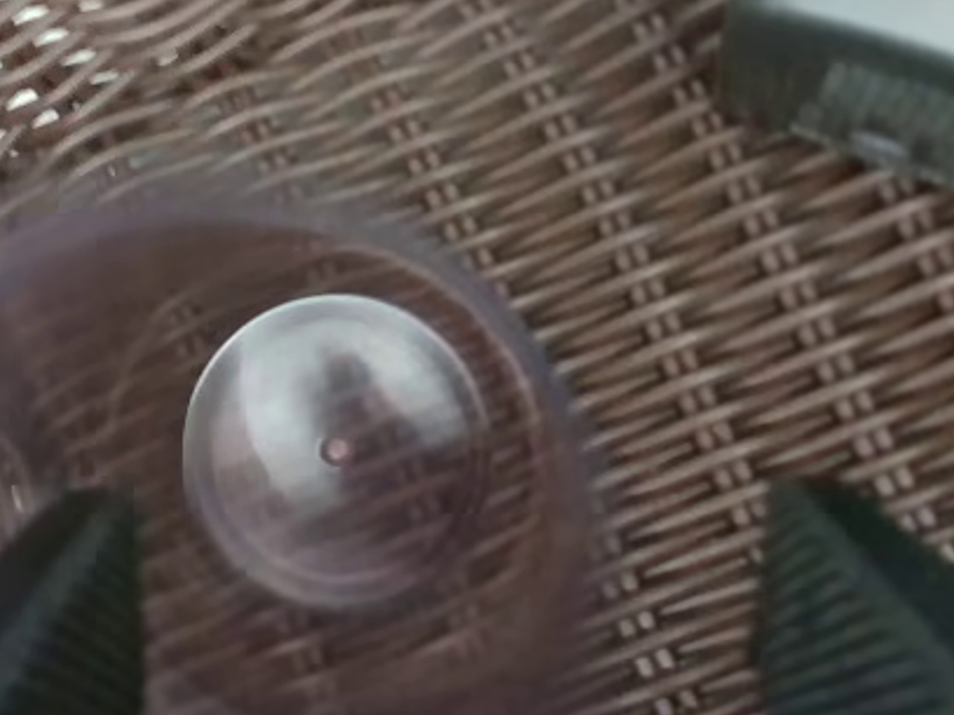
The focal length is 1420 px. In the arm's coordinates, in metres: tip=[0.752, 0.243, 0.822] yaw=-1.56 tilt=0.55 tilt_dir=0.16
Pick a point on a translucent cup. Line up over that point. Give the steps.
Translucent cup: pixel (326, 434)
Spot straight below the gripper: (484, 474)
Offset right in the image ≈ -0.024 m
Offset up in the image ≈ 0.006 m
Image right, in the arm's axes = (cos(yaw), sin(yaw)) = (cos(-1.56), sin(-1.56)) = (0.011, -1.000)
Image up, in the arm's axes = (-sin(yaw), cos(yaw)) = (1.000, 0.011)
Move = offset right · image right + offset up · image up = -0.024 · (0.011, -1.000) + 0.006 · (1.000, 0.011) = (0.006, 0.024) m
New position = tip + move = (0.752, 0.243) + (0.006, 0.024) = (0.758, 0.267) m
Length of the move = √(0.006² + 0.024²) = 0.025 m
Lined up before moving (within 0.02 m)? 0.025 ≥ 0.02, so no
